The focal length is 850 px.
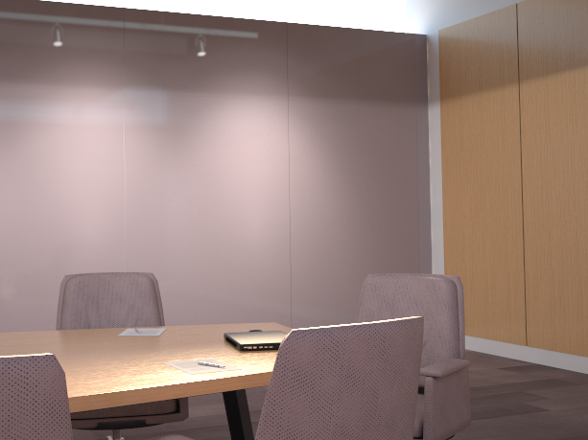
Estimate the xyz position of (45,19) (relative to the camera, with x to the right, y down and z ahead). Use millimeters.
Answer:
(-2032, -1642, 6772)

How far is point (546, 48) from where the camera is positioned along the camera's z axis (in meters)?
7.10

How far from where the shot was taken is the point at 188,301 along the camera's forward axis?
7336mm

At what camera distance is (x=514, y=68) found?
24.4ft

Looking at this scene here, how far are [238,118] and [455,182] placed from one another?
2.17 metres

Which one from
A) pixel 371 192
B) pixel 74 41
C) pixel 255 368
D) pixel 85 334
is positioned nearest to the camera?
pixel 255 368

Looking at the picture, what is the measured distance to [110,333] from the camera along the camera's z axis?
3.47 metres

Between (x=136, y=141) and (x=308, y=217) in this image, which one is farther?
(x=308, y=217)

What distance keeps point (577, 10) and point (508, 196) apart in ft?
5.44

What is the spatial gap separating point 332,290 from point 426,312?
13.7 feet

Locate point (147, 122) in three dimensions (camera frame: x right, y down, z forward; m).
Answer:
(-1.25, -0.84, 7.17)

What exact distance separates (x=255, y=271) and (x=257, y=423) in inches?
103

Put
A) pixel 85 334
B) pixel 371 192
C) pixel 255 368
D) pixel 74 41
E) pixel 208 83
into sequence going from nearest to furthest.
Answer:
1. pixel 255 368
2. pixel 85 334
3. pixel 74 41
4. pixel 208 83
5. pixel 371 192

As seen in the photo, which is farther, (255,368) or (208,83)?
(208,83)

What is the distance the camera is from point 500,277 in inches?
301

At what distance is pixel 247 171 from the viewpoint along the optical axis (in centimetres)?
761

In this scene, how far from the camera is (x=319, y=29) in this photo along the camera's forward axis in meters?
7.96

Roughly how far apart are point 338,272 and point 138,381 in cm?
567

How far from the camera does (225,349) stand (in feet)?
9.90

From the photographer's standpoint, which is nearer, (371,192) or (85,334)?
(85,334)

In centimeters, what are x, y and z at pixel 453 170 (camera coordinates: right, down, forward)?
(150, -48, 819)

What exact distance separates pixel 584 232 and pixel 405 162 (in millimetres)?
2079

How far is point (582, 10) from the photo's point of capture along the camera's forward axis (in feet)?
22.1
